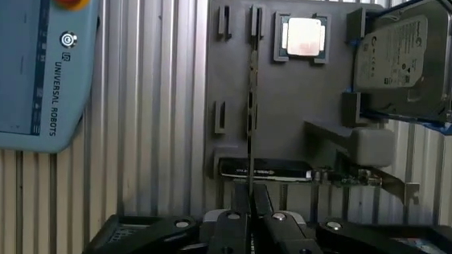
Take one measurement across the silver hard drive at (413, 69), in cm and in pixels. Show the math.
True span ≈ 10.1 cm
Endpoints: (410, 120), (417, 3)
Span in pixels = √((417 - 410)² + (120 - 3)²) = 117 px
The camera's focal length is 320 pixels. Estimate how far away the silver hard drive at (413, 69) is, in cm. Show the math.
Distance from the camera = focal length × true span / span in pixels = 320 × 10.1 / 117 = 27.6 cm
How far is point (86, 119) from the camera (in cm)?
37.7
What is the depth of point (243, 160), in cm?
32.8
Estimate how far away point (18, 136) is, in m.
0.337
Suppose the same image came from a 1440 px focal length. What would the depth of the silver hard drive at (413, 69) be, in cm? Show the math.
Distance from the camera = focal length × true span / span in pixels = 1440 × 10.1 / 117 = 124.3 cm
